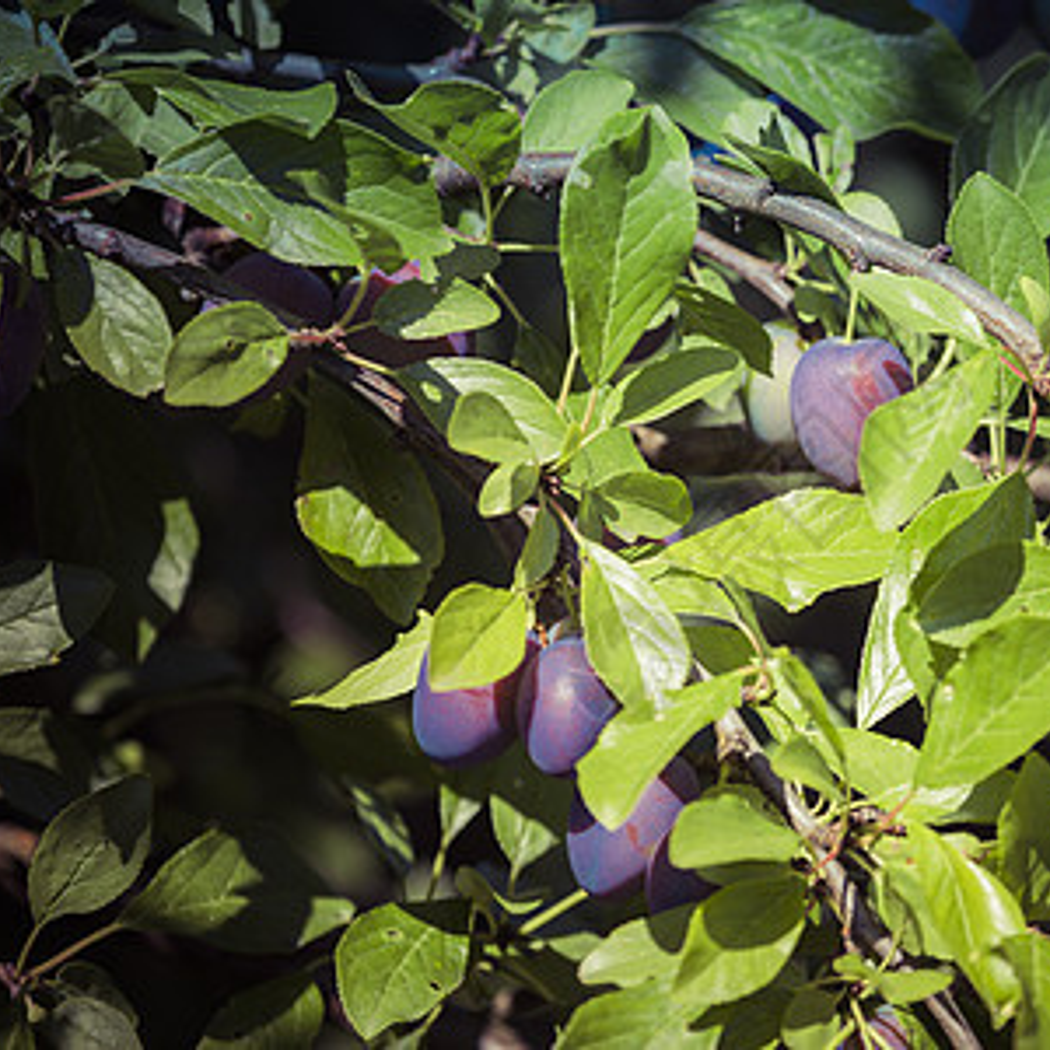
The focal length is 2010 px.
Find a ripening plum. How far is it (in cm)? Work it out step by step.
Position in the image: (841, 400)
Opposite edges: (813, 463), (869, 341)
Size in the image = sqrt((869 - 813)^2 + (463 - 341)^2) = 134 px
Actual size ≈ 3.8 cm
Distance = focal length * actual size / size in the image = 2010 * 3.8 / 134 = 57.0 cm
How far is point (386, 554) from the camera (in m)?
0.560
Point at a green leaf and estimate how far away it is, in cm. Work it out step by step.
Position in the image: (309, 194)
Opposite edges: (159, 162), (439, 218)
Size in the image = sqrt((439 - 159)^2 + (218 - 162)^2) = 286 px
Actual size ≈ 7.1 cm
Distance = focal length * actual size / size in the image = 2010 * 7.1 / 286 = 49.9 cm
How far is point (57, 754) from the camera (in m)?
0.641
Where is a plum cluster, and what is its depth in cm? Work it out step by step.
Position in the image: (554, 750)
Opposite edges: (425, 663), (705, 894)
Size in the image = sqrt((705 - 425)^2 + (894 - 663)^2) = 363 px
Actual size ≈ 9.2 cm
Distance = focal length * actual size / size in the image = 2010 * 9.2 / 363 = 50.9 cm
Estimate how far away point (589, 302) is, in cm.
47.8
